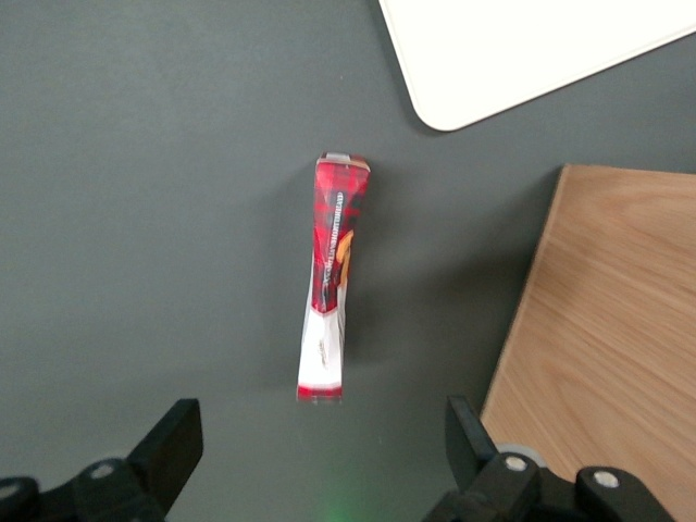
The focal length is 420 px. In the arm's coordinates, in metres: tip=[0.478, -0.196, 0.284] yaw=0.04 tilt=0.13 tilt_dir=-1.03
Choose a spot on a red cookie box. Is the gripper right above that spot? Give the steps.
Red cookie box: at (331, 290)
Spot straight below the gripper: (320, 272)
Error right in the picture ≈ 0.008 m
Error up in the picture ≈ -0.016 m
Picture right, in the arm's axes = (cos(yaw), sin(yaw)) = (cos(0.04), sin(0.04)) = (0.999, 0.040)
Picture up, in the arm's axes = (-sin(yaw), cos(yaw)) = (-0.040, 0.999)
Move = error right × picture right + error up × picture up = 0.008 × (0.999, 0.040) + (-0.016) × (-0.040, 0.999) = (0.009, -0.016) m
New position = tip + move = (0.478, -0.196) + (0.009, -0.016) = (0.487, -0.212) m
Distance to move = √(0.009² + (-0.016)²) = 0.018 m
Lined up (within 0.02 m)? 0.018 < 0.02, so yes
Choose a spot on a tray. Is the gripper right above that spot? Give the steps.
Tray: at (511, 49)
Spot straight below the gripper: (320, 272)
Error right in the picture ≈ 0.180 m
Error up in the picture ≈ 0.180 m
Picture right, in the arm's axes = (cos(yaw), sin(yaw)) = (cos(0.04), sin(0.04)) = (0.999, 0.040)
Picture up, in the arm's axes = (-sin(yaw), cos(yaw)) = (-0.040, 0.999)
Move = error right × picture right + error up × picture up = 0.180 × (0.999, 0.040) + 0.180 × (-0.040, 0.999) = (0.173, 0.187) m
New position = tip + move = (0.478, -0.196) + (0.173, 0.187) = (0.651, -0.009) m
Distance to move = √(0.173² + 0.187²) = 0.255 m
Lined up (within 0.02 m)? 0.255 ≥ 0.02, so no
